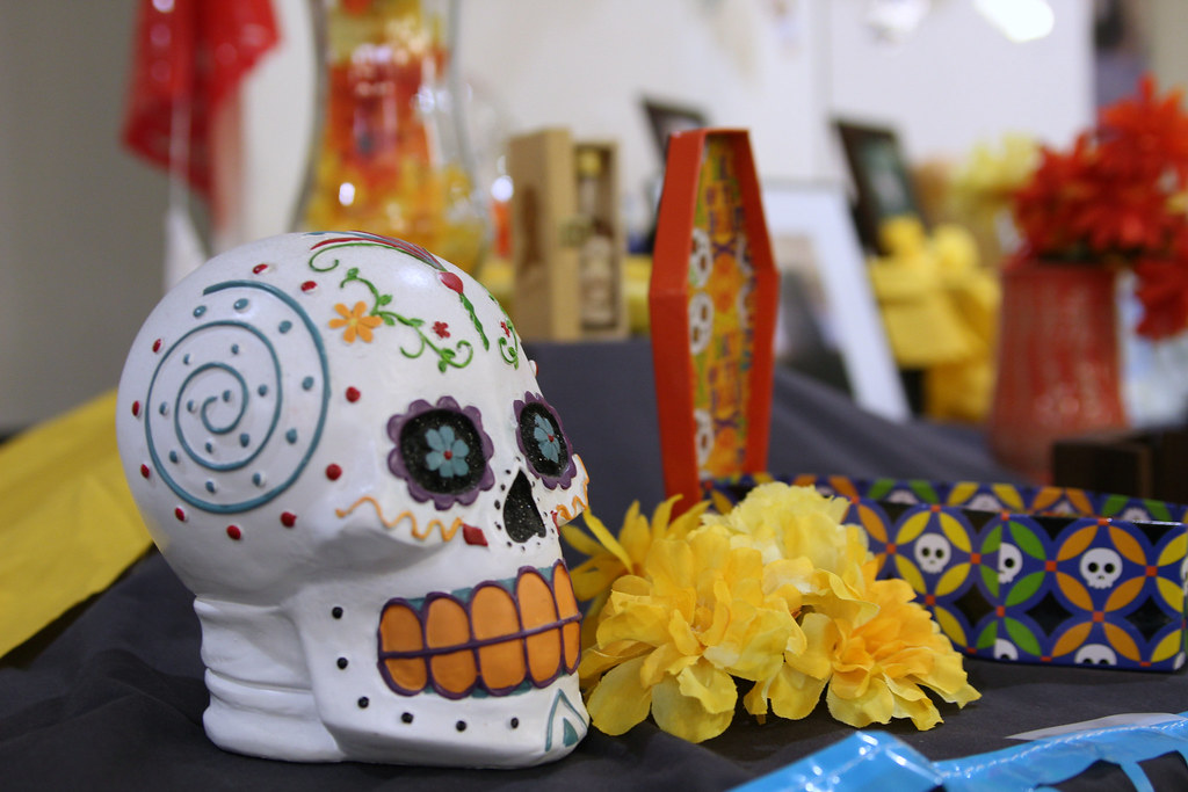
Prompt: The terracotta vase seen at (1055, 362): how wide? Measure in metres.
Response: 0.092m

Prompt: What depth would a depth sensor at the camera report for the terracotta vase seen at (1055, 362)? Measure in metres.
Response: 1.184m

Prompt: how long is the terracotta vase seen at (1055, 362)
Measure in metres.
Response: 0.163m

